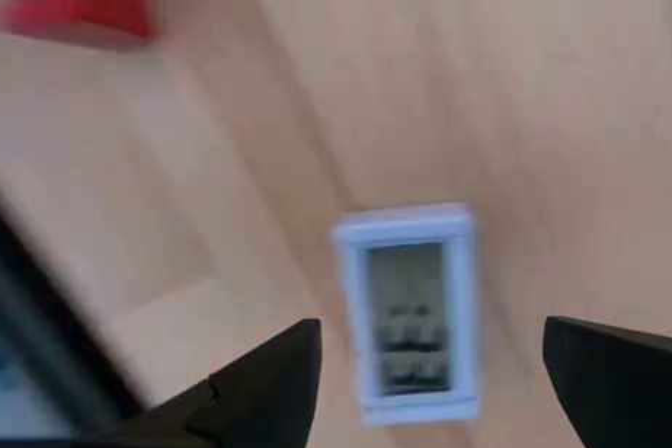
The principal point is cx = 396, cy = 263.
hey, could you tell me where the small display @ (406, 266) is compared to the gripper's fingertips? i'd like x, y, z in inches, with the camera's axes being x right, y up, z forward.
-0.3, 0.7, 0.7
